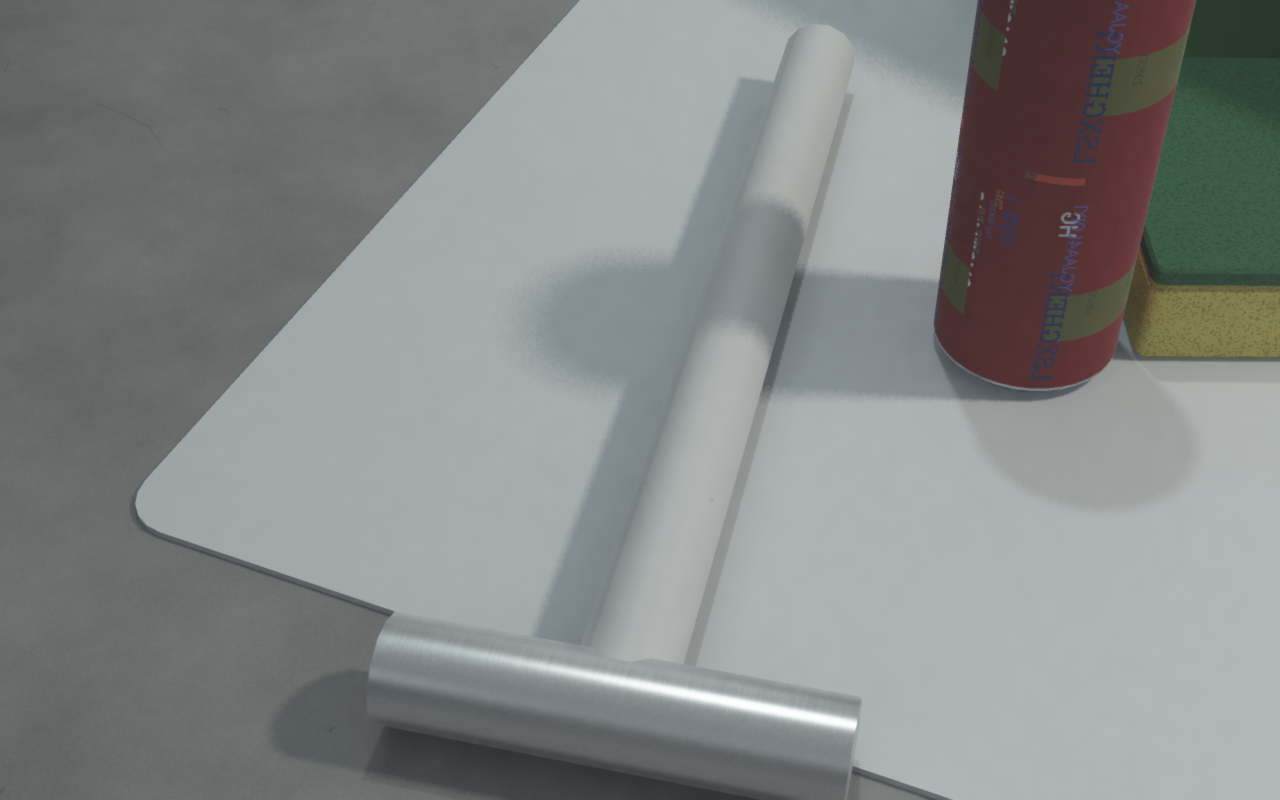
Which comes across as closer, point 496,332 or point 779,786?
point 779,786

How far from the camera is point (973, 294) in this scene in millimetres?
486

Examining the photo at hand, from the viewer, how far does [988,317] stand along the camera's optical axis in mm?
486

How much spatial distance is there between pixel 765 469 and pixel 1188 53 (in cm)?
25.2

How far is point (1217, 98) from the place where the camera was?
1.823 ft

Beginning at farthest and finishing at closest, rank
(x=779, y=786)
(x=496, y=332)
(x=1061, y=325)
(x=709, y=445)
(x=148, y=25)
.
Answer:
(x=148, y=25)
(x=496, y=332)
(x=1061, y=325)
(x=709, y=445)
(x=779, y=786)

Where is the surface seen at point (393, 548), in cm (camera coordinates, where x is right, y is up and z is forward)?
(-6.4, -3.9, 45.9)

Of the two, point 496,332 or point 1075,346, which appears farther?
point 496,332

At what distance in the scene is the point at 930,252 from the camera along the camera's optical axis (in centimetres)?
55.2

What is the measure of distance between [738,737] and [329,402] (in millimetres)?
177

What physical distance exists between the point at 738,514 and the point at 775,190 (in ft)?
0.381

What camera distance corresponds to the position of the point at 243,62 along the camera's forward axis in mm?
642

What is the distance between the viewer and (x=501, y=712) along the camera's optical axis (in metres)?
0.394

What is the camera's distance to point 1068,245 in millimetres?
463

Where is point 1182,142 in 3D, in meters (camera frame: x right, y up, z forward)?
(0.166, 0.079, 0.537)

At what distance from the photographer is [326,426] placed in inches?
19.44

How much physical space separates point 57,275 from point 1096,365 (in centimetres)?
31.7

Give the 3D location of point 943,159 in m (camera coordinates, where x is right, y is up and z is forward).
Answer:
(0.102, 0.081, 0.590)

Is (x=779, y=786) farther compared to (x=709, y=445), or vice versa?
(x=709, y=445)

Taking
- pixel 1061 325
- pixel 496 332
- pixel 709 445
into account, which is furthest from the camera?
pixel 496 332

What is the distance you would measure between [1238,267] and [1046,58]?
0.103 metres

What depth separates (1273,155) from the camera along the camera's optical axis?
1.745ft

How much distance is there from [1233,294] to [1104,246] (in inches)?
2.16
